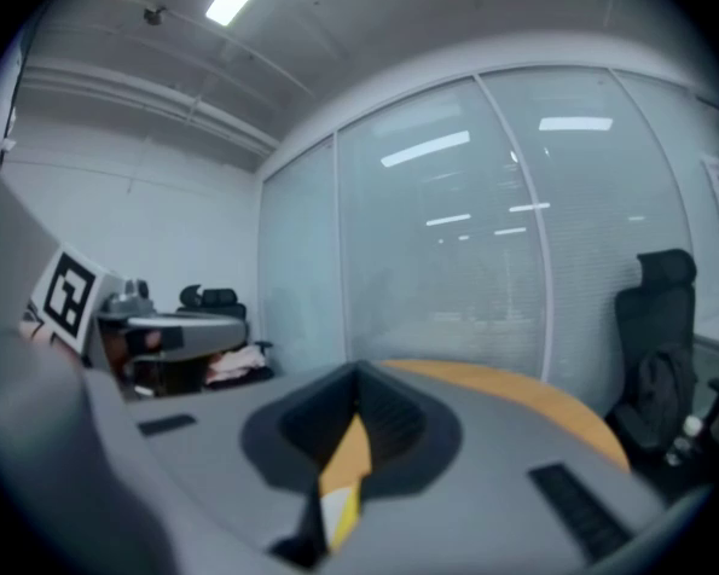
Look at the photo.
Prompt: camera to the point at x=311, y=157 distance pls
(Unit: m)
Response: 1.33

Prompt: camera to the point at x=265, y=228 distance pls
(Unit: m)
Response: 1.70

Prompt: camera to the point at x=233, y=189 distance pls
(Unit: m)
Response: 1.70

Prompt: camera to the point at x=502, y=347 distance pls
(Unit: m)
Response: 0.68

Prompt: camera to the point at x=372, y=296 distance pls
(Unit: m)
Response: 1.05

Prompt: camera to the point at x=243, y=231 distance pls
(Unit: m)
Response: 1.80

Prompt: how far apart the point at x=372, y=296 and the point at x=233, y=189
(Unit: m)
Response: 2.06

